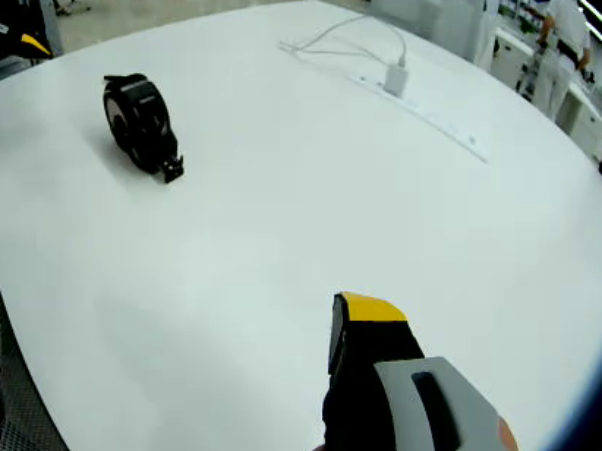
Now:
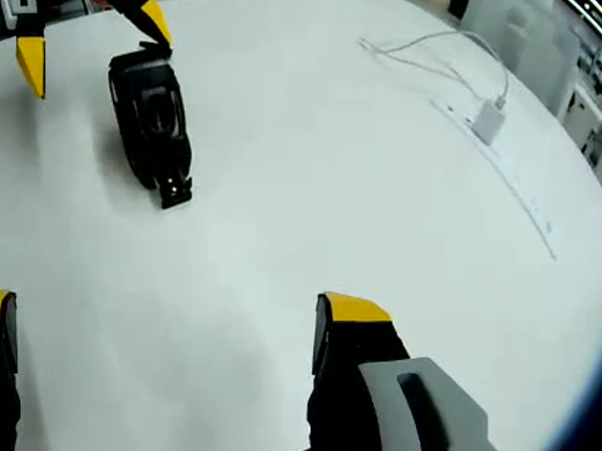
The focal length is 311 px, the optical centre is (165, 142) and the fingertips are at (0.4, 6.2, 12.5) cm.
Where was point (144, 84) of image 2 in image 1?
[140, 95]
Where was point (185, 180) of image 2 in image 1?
[177, 159]
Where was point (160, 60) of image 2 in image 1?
[143, 80]
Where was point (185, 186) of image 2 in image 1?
[178, 164]
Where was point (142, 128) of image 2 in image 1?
[143, 126]
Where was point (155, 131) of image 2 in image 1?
[154, 126]
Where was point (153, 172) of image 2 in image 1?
[154, 158]
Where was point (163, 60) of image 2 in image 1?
[144, 80]
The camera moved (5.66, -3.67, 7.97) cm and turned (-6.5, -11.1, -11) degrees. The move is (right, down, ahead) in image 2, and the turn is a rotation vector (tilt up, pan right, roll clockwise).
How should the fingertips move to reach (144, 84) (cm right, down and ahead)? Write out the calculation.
Same point in image 1: (140, 95)
Lens distortion: small
Without the rotation = (140, 95) rotated by (6.5, 11.1, 11) degrees = (214, 60)
Shift in x = 214 - 144 = 70 px
Pixels from centre = 214 - 165 = 49 px
Depth = (focal length · move right - pixels from centre · move ahead) / shift = (311 · 5.66 - 49 · 7.97) / 70 = (1760.26 - 390.53) / 70 = 1369.73 / 70 = 19.6 cm
Right of the camera = (x - centre x) · depth / focal length = (144 - 165) · 19.6 / 311 = -1.3 cm
Down from the camera = (y - centre y) · depth / focal length = (84 - 142) · 19.6 / 311 = -3.7 cm
From the fingertips = (right, down, depth) - fingertips = (-1.3, -3.7, 19.6) - (0.4, 6.2, 12.5) = (-1.7, -9.9, 7.1) cm
Is that point where the fingertips would close? no
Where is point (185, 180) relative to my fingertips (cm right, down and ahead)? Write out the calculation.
Same point in image 1: (177, 159)
Lens distortion: small
Without the rotation = (177, 159) rotated by (6.5, 11.1, 11) degrees = (238, 132)
Shift in x = 238 - 185 = 53 px
Pixels from centre = 238 - 165 = 73 px
Depth = (focal length · move right - pixels from centre · move ahead) / shift = (311 · 5.66 - 73 · 7.97) / 53 = (1760.26 - 581.81) / 53 = 1178.45 / 53 = 22.2 cm
Right of the camera = (x - centre x) · depth / focal length = (185 - 165) · 22.2 / 311 = 1.4 cm
Down from the camera = (y - centre y) · depth / focal length = (180 - 142) · 22.2 / 311 = 2.7 cm
From the fingertips = (right, down, depth) - fingertips = (1.4, 2.7, 22.2) - (0.4, 6.2, 12.5) = (1.0, -3.5, 9.7) cm
Is that point where the fingertips would close? no
